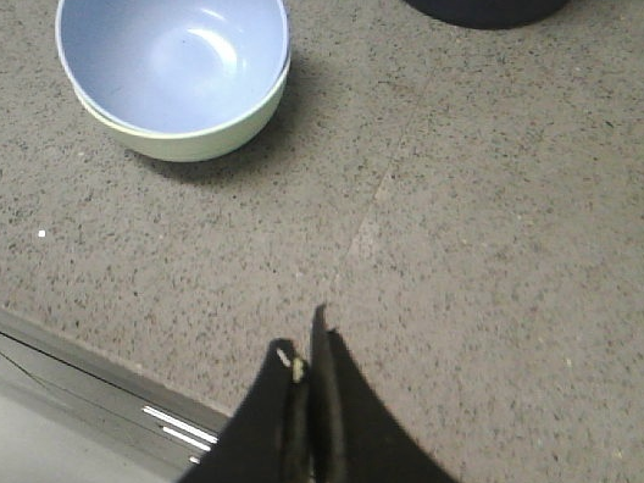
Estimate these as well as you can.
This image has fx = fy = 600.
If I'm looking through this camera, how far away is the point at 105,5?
The camera is 0.357 m from the point at 105,5.

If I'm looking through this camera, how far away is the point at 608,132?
The camera is 0.404 m from the point at 608,132.

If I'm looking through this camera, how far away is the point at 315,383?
The camera is 0.095 m from the point at 315,383.

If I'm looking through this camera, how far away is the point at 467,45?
The camera is 0.445 m from the point at 467,45.

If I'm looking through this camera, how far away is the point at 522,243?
The camera is 0.362 m from the point at 522,243.

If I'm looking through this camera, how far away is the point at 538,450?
The camera is 0.304 m from the point at 538,450.

